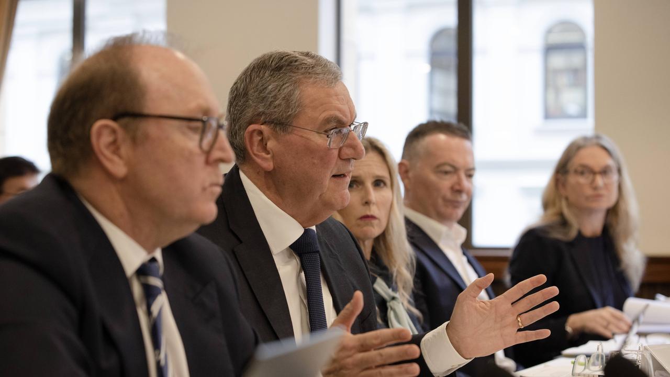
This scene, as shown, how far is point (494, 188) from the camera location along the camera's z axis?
20.9 feet

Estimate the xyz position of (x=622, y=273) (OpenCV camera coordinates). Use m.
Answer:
(1.61, 0.48, 3.90)

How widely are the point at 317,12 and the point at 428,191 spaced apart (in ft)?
8.08

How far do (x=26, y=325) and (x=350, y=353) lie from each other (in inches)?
25.1

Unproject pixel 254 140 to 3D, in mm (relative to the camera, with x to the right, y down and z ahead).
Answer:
(-228, -137, 1976)

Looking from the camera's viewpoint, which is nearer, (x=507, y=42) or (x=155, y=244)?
(x=155, y=244)

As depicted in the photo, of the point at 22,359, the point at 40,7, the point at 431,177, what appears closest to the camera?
the point at 22,359

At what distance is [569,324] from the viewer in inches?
132

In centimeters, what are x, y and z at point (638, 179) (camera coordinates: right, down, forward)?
(208, -6, 477)

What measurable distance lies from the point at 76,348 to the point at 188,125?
42cm

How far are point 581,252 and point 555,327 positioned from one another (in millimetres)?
618

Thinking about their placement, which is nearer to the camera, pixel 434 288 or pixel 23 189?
pixel 434 288

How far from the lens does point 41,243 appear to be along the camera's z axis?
104cm

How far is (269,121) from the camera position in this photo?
1.97m

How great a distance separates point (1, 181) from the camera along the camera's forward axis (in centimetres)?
444

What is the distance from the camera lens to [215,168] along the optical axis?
1.26m

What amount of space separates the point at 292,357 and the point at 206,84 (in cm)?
54

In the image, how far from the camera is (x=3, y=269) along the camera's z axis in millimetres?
1008

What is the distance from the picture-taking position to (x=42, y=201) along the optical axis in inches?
43.6

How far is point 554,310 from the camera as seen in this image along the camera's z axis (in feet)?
6.03

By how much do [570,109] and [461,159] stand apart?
4613 mm

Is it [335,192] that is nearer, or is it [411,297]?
[335,192]

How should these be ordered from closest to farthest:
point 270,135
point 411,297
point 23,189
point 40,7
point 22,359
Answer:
point 22,359 → point 270,135 → point 411,297 → point 23,189 → point 40,7
